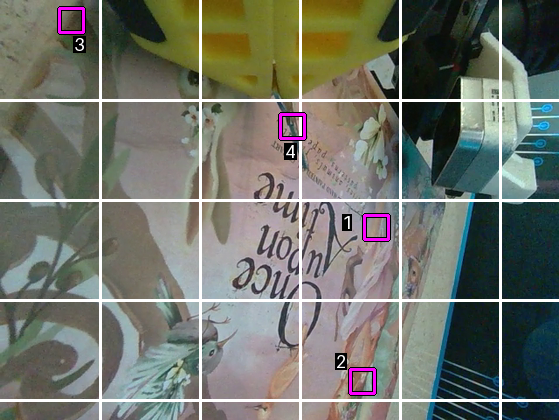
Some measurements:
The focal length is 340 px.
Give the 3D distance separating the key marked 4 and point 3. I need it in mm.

Roughly 69 mm in a straight line.

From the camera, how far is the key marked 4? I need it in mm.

117 mm, roughly.

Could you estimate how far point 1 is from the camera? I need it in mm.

Its depth is about 174 mm.

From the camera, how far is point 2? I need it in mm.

Close to 184 mm.

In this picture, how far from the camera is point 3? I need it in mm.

Its depth is about 66 mm.

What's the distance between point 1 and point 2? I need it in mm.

I'd say 85 mm.

